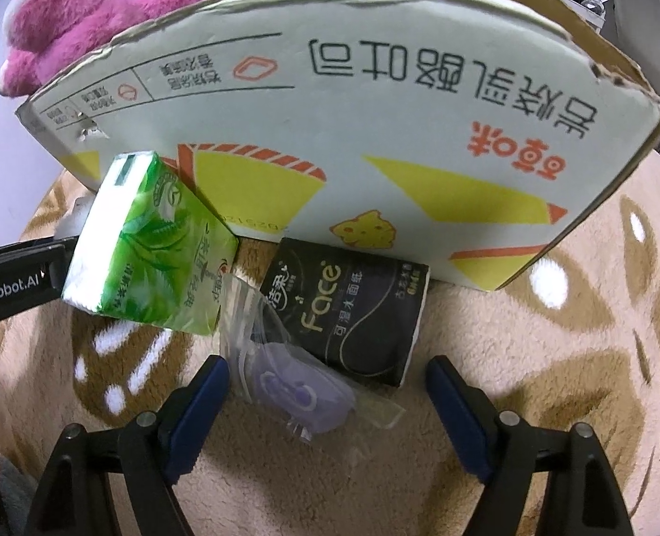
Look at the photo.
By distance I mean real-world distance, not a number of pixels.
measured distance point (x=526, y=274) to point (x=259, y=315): 0.129 m
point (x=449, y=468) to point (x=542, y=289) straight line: 0.098 m
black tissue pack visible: yes
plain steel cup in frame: no
